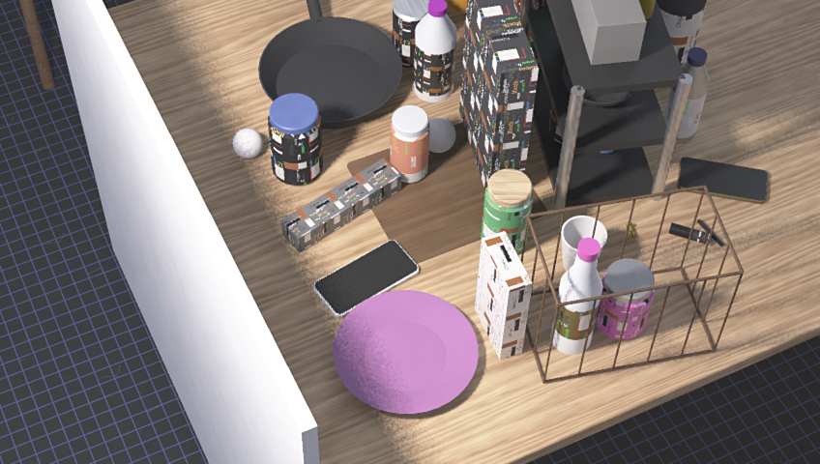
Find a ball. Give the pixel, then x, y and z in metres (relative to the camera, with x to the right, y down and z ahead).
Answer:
(441, 135), at (0.050, -0.154, 2.314)

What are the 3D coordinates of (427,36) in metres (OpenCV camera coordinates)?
(0.029, -0.314, 2.312)

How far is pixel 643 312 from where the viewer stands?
6.882ft

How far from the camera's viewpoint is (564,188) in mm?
2240

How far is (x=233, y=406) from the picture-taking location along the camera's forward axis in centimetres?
213.7

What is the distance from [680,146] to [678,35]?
0.600ft

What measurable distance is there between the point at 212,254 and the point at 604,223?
728 millimetres

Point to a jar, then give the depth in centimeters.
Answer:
(508, 206), 213.0 centimeters

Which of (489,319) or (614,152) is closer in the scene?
(489,319)

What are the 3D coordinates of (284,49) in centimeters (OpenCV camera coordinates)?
(-21.4, -31.1, 246.1)

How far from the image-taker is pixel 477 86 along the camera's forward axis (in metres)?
2.240

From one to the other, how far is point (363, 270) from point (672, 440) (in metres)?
0.922

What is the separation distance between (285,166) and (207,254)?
1.467ft

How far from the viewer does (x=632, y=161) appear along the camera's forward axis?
2.335 metres

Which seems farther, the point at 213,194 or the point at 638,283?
the point at 213,194

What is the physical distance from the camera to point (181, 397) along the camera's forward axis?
2827 mm

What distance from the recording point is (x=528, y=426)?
6.751 ft

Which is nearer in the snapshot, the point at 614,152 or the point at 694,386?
the point at 694,386

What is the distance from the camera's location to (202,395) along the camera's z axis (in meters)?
2.468
